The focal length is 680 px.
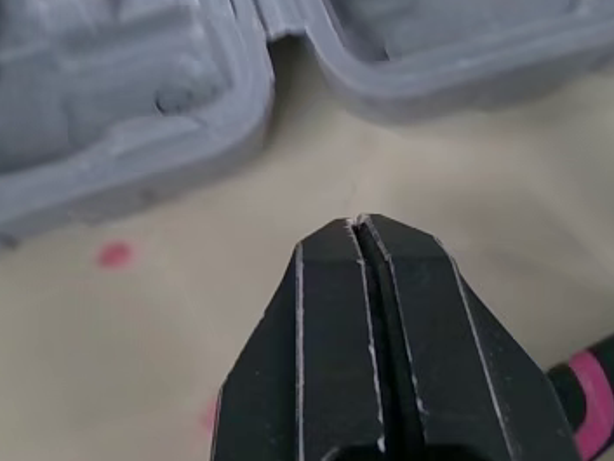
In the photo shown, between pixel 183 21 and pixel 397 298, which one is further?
pixel 183 21

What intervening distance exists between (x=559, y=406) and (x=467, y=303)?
0.51 inches

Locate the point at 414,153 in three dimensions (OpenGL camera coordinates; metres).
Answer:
(0.020, 0.014, -0.129)

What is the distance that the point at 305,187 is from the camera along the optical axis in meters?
0.126

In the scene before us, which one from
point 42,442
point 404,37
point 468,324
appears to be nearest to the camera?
point 468,324

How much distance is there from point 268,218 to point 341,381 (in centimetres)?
6.6

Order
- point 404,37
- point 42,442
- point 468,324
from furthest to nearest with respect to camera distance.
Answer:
point 404,37 > point 42,442 > point 468,324

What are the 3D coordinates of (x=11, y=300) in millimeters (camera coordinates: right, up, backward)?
(-51, -12, -116)

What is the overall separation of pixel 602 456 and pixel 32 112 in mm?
120

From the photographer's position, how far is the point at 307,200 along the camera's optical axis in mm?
125

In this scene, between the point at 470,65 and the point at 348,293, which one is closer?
the point at 348,293

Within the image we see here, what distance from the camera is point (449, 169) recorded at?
0.128 meters

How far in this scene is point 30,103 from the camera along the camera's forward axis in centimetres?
13.1

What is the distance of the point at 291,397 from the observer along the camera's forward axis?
61 mm

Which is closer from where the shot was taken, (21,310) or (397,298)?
(397,298)

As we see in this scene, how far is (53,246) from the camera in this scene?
0.121 meters

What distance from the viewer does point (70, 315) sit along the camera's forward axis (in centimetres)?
11.7

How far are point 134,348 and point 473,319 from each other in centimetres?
6.7

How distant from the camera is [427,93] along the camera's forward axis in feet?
0.415

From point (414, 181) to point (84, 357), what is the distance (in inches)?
2.60

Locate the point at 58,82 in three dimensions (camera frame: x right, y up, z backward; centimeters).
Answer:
(-4.9, 2.9, -13.2)

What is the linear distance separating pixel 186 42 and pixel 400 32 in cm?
4.2

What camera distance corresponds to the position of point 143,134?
0.121 m
